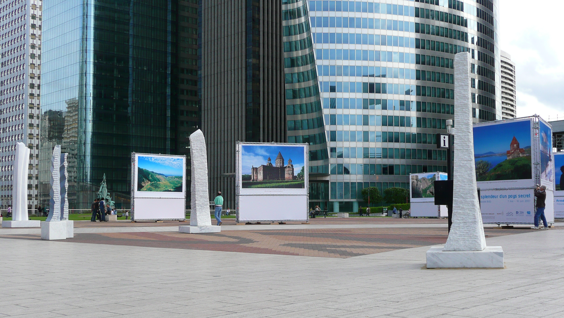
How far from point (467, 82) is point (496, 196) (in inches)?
571

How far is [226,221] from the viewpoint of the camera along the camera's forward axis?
38.8 metres

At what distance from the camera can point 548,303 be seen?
5840 mm

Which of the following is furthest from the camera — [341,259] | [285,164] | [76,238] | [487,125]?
[285,164]

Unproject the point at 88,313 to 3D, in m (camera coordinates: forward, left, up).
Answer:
(5.85, 2.10, -1.67)

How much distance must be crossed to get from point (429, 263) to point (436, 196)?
16.6 feet

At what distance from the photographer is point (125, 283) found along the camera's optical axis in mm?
8203

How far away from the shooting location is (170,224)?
32.8m

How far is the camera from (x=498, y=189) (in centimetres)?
2300

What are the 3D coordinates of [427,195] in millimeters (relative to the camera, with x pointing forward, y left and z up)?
(46469, -12518, -3120)

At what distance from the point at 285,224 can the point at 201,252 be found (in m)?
19.4

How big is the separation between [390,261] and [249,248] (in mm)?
4976

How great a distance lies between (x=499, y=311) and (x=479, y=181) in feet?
63.9

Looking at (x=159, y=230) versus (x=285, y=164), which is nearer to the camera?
(x=159, y=230)

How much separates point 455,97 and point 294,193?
22308 mm

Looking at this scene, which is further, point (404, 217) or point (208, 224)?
point (404, 217)

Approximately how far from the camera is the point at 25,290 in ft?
25.1

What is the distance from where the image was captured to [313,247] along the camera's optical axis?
14.8 m

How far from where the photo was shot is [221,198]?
97.6 feet

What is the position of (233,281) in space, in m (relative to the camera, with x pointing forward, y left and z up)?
(8.27, 0.74, -1.88)

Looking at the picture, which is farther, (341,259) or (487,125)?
(487,125)

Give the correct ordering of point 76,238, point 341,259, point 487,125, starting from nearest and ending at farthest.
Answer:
point 341,259, point 76,238, point 487,125

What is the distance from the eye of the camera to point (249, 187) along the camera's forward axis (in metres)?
31.6
